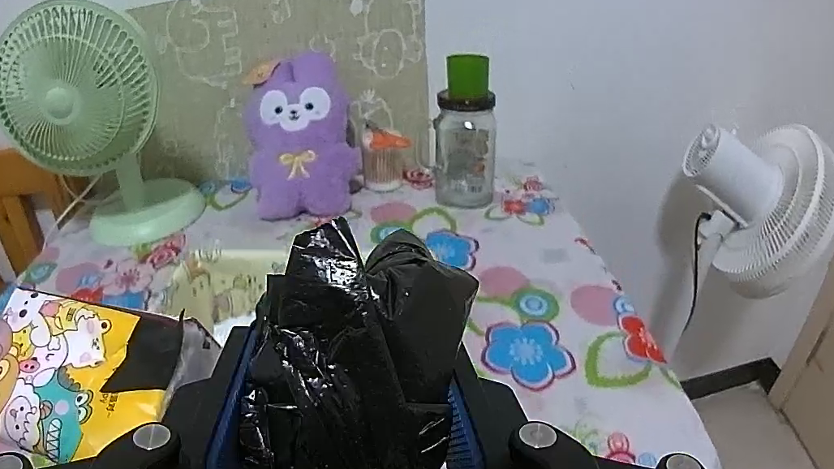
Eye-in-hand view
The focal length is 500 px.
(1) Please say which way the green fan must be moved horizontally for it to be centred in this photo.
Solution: right
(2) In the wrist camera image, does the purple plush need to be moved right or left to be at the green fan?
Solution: left
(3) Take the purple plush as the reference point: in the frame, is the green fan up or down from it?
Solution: up
